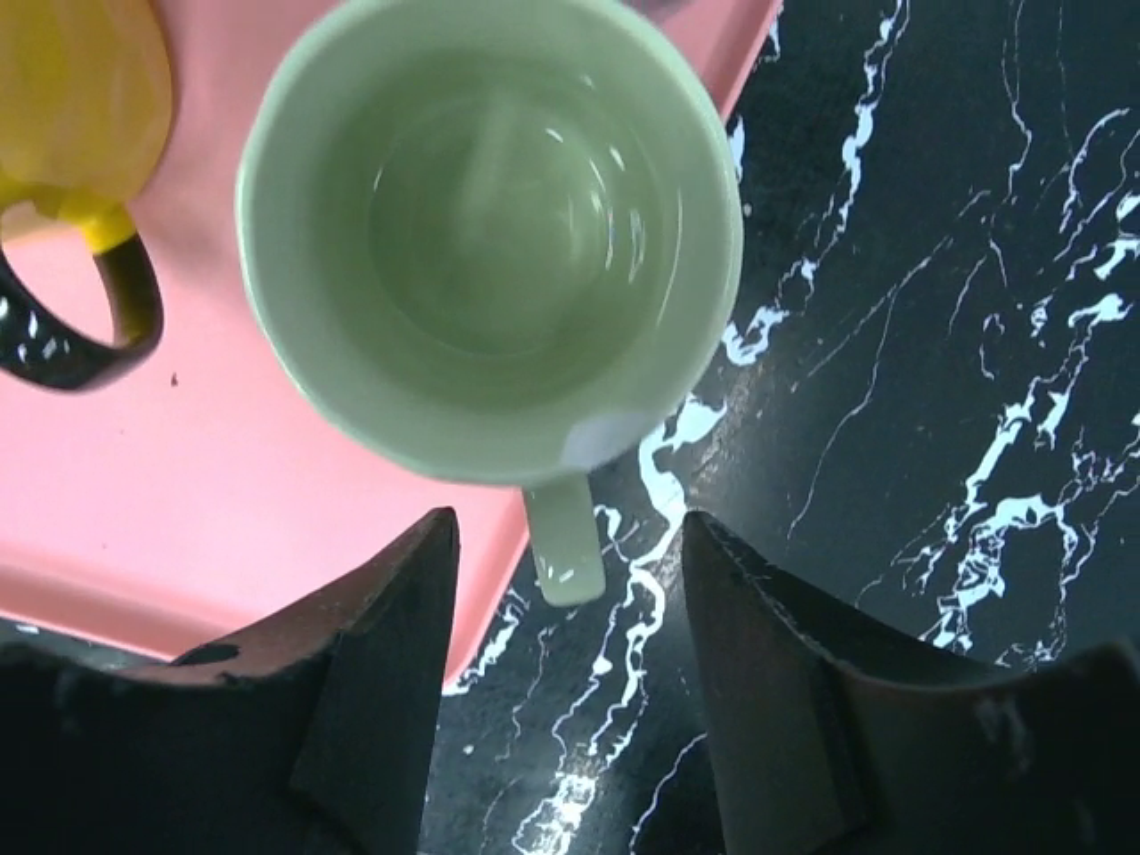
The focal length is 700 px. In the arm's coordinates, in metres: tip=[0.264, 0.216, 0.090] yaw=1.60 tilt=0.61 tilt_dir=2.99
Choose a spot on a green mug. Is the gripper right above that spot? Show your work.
Green mug: at (492, 230)
Going straight down, the gripper lands at: (568, 525)
Offset right in the picture ≈ -0.013 m
Offset up in the picture ≈ 0.061 m
Picture right, in the arm's axes = (cos(yaw), sin(yaw)) = (cos(1.60), sin(1.60)) = (-0.029, 1.000)
Picture up, in the arm's axes = (-sin(yaw), cos(yaw)) = (-1.000, -0.029)
Move = offset right * picture right + offset up * picture up = -0.013 * (-0.029, 1.000) + 0.061 * (-1.000, -0.029) = (-0.061, -0.015) m
New position = tip + move = (0.264, 0.216) + (-0.061, -0.015) = (0.203, 0.201) m
Length of the move = sqrt((-0.061)^2 + (-0.015)^2) = 0.063 m
Lined up (within 0.02 m)? 0.063 >= 0.02, so no
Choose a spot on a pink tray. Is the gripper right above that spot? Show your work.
Pink tray: at (184, 499)
Going straight down, the gripper lands at: (568, 525)
Offset right in the picture ≈ -0.112 m
Offset up in the picture ≈ -0.016 m (measured in the arm's xy plane; from this camera angle, the point appears above the landing spot)
Picture right, in the arm's axes = (cos(yaw), sin(yaw)) = (cos(1.60), sin(1.60)) = (-0.029, 1.000)
Picture up, in the arm's axes = (-sin(yaw), cos(yaw)) = (-1.000, -0.029)
Move = offset right * picture right + offset up * picture up = -0.112 * (-0.029, 1.000) + (-0.016) * (-1.000, -0.029) = (0.019, -0.112) m
New position = tip + move = (0.264, 0.216) + (0.019, -0.112) = (0.283, 0.104) m
Length of the move = sqrt(0.019^2 + (-0.112)^2) = 0.114 m
Lined up (within 0.02 m)? 0.114 >= 0.02, so no
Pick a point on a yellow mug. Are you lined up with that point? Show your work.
Yellow mug: at (84, 66)
Going straight down, the gripper lands at: (568, 525)
Offset right in the picture ≈ -0.091 m
Offset up in the picture ≈ 0.093 m
Picture right, in the arm's axes = (cos(yaw), sin(yaw)) = (cos(1.60), sin(1.60)) = (-0.029, 1.000)
Picture up, in the arm's axes = (-sin(yaw), cos(yaw)) = (-1.000, -0.029)
Move = offset right * picture right + offset up * picture up = -0.091 * (-0.029, 1.000) + 0.093 * (-1.000, -0.029) = (-0.090, -0.094) m
New position = tip + move = (0.264, 0.216) + (-0.090, -0.094) = (0.174, 0.122) m
Length of the move = sqrt((-0.090)^2 + (-0.094)^2) = 0.130 m
Lined up (within 0.02 m)? 0.130 >= 0.02, so no
